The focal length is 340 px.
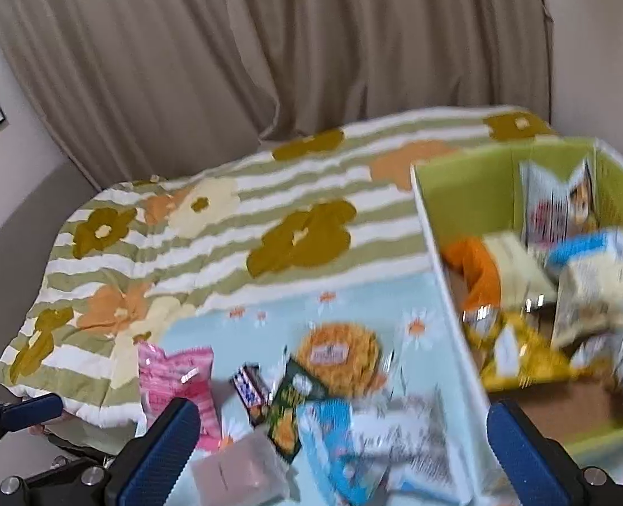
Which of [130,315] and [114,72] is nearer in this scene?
[130,315]

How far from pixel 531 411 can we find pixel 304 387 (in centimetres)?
21.0

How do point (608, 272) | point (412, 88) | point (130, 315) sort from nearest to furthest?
1. point (608, 272)
2. point (130, 315)
3. point (412, 88)

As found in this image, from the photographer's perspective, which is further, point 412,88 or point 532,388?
point 412,88

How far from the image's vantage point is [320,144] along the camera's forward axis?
3.911ft

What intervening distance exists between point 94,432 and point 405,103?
160.2 cm

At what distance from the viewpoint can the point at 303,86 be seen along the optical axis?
50.23 inches

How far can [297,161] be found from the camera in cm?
116.9

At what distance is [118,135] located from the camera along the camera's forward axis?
142.9 cm

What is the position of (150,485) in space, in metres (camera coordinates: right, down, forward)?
(-0.045, 0.058, 0.067)

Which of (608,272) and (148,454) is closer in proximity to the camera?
(148,454)

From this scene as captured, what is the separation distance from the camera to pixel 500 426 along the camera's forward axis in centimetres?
8.5

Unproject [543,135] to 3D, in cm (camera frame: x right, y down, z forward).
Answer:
(71.8, -40.9, 86.3)

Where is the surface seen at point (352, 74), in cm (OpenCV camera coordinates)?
(15.3, -74.9, 127.9)

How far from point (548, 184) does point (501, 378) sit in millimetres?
212

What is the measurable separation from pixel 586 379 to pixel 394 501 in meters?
0.213

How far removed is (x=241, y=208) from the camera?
1.066 metres

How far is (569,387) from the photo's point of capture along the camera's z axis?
0.229 meters

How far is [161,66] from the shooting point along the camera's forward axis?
3.990 feet

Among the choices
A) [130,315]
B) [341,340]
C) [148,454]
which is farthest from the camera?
[130,315]

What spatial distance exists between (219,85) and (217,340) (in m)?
1.224

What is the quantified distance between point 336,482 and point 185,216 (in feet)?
3.525

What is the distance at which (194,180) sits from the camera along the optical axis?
1.410m
